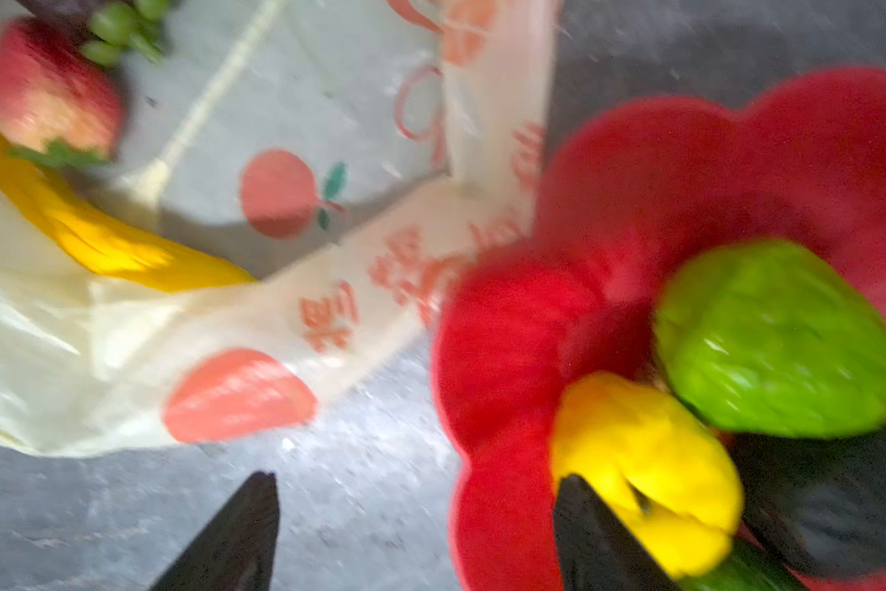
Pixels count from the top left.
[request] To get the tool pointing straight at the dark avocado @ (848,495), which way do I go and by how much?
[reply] 15.5 centimeters to the right / 6.0 centimeters down
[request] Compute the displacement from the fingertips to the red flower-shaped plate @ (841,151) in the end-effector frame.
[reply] 16.7 centimeters to the right / 3.9 centimeters up / 10.5 centimeters forward
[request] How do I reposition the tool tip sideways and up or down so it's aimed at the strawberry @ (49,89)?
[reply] 16.8 centimeters to the left / 5.3 centimeters up
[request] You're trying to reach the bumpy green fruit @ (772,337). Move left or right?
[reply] Right
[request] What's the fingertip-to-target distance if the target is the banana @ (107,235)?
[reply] 20.5 centimeters
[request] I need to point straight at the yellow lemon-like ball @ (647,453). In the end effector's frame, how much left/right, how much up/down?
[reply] 8.3 centimeters to the right / 4.6 centimeters down
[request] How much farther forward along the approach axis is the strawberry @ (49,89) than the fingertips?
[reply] 15.4 centimeters
